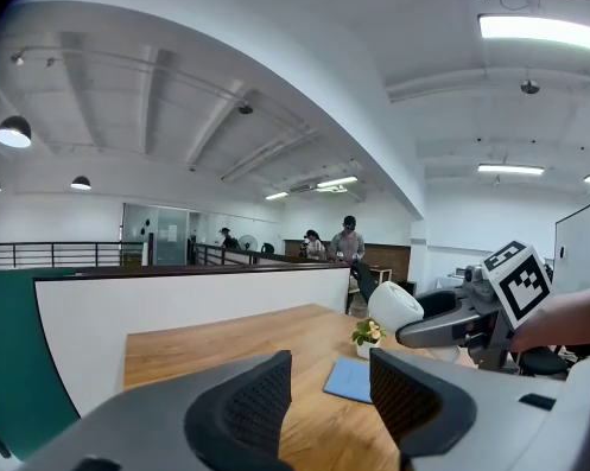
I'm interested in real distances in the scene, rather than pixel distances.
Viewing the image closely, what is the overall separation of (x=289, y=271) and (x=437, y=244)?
14.024ft

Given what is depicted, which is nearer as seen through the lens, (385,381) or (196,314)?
(385,381)

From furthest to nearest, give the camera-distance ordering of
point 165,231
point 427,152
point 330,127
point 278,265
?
point 165,231, point 427,152, point 330,127, point 278,265

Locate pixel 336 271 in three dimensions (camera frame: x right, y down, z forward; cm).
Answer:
(31.6, 27.2, 132.9)

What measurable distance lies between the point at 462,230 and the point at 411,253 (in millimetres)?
1396

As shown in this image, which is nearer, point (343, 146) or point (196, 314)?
point (196, 314)

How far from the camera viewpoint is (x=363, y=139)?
5.406ft

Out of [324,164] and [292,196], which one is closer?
[324,164]

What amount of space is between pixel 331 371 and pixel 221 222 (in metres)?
6.738

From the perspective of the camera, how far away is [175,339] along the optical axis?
53.7cm

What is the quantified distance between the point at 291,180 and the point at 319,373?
588.8 centimetres

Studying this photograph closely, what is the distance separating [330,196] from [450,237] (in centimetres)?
394.6

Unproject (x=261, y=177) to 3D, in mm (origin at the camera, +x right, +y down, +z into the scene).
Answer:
(-1158, -2000, 6199)

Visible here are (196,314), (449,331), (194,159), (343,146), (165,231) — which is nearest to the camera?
(449,331)

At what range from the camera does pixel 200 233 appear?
20.586ft

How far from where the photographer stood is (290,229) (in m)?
6.880

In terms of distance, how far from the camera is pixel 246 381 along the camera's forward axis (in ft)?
0.185

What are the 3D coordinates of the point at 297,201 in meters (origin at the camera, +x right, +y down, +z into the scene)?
(0.076, -1.320, 6.919)

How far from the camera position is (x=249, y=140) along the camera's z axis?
14.039 feet

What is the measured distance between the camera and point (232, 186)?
672.4cm

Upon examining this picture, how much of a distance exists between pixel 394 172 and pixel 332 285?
1.927 metres

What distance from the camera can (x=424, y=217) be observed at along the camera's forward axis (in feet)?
11.984

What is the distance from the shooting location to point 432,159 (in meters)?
3.076
